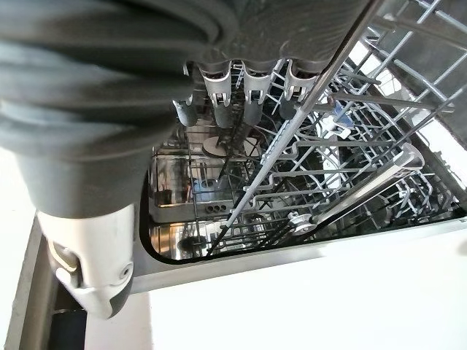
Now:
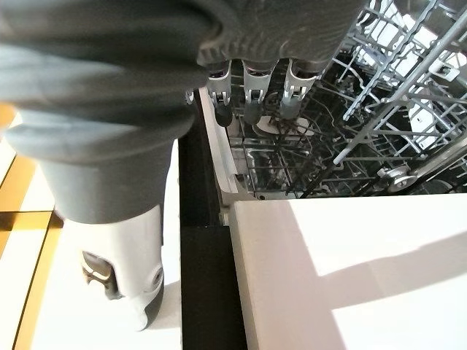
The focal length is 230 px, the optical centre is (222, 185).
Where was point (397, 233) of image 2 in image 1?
[256, 312]
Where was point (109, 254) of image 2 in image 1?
on the gripper
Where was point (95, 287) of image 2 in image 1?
on the gripper
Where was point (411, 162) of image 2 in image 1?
[318, 206]
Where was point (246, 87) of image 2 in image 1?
on the gripper
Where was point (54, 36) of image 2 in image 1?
on the gripper
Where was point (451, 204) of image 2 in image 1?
[320, 270]
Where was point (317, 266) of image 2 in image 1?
out of view
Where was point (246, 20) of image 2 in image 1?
on the gripper
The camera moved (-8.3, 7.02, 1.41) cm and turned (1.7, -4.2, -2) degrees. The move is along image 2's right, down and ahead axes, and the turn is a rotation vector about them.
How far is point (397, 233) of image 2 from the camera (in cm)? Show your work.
Same point in image 1: (256, 312)
Lens distortion: small
With the camera's turn undone = (256, 312) rotated by (-1.7, 4.2, 2) degrees = (269, 324)
Parallax in x = 269 - 397 = -128 px
Pixels from centre = 269 - 222 = 47 px
Depth = (focal length · move right - pixels from centre · move ahead) / parallax = (230 · (-8.3) - 47 · 1.41) / (-128) = (-1909 - 66.27) / (-128) = -1975.27 / (-128) = 15.4 cm
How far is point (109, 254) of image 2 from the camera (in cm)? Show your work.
Same point in image 1: it moves with the camera, so can't triangulate
Depth by eye ≈ 6.8 cm
